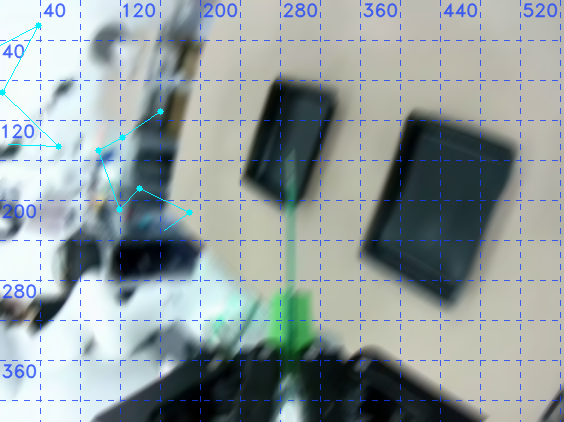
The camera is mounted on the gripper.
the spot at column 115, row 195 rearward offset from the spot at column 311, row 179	115.9 cm
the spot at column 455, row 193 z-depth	34.9 cm
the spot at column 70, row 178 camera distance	149.9 cm
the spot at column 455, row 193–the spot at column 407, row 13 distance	26.4 cm
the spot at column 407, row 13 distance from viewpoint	38.4 cm
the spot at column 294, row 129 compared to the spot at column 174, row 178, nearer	the spot at column 294, row 129
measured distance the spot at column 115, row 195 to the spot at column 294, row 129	147.1 cm
